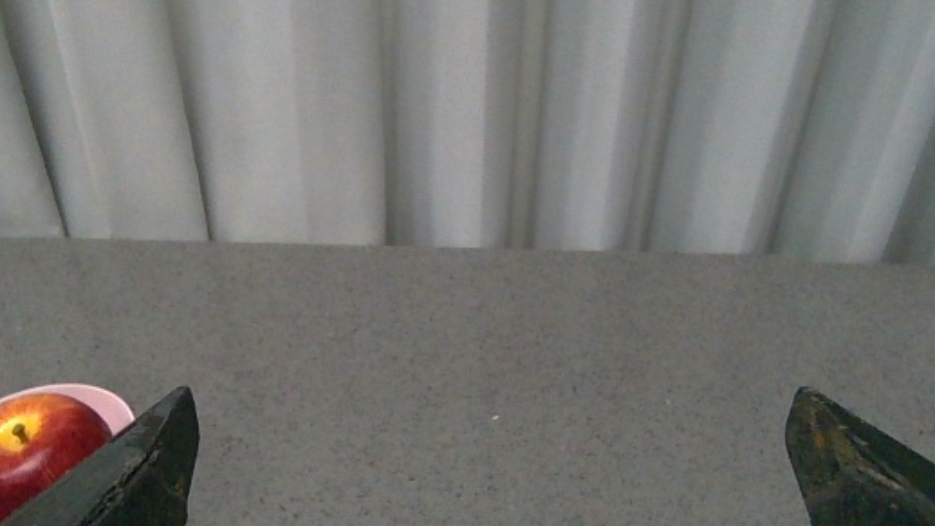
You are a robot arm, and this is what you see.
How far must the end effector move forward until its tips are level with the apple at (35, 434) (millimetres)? Close to 197 mm.
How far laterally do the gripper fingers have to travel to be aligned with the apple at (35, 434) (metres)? Approximately 0.210 m to the left.
